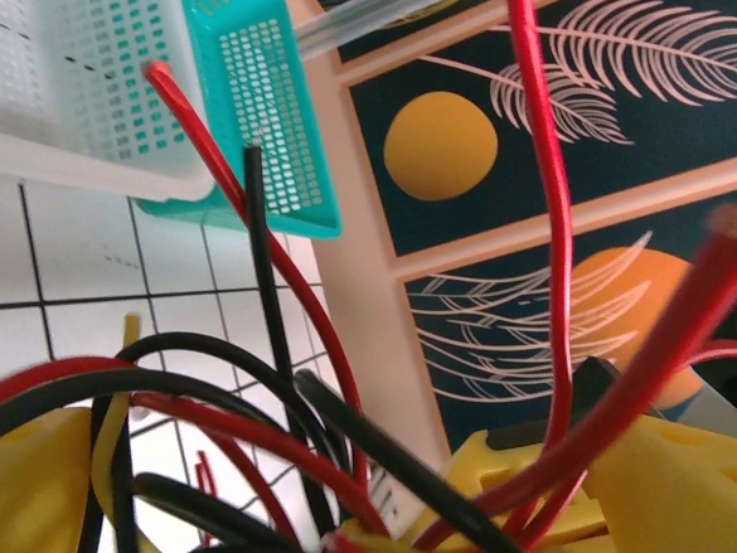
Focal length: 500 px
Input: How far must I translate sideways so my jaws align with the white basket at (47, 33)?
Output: Left by 22.2 cm.
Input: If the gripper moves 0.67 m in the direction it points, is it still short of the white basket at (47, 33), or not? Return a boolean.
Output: False
